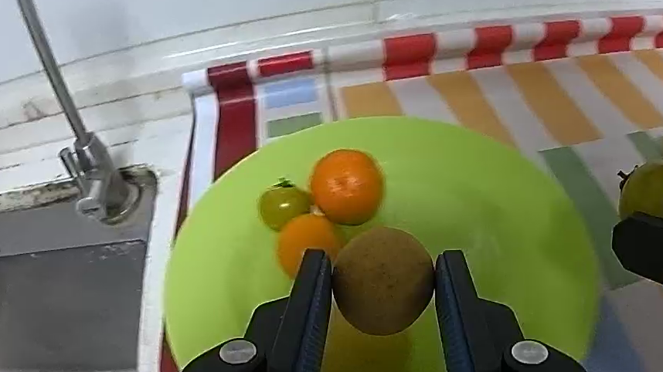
(1) Left or right: which way does the small orange located at [347, 180] travel to reach the green plate located at [454, 188] in this shot?
Solution: right
(2) Is the small orange located at [347, 180] too wide for fingers limited to a 0.088 m opening? Yes or no?
Solution: No.
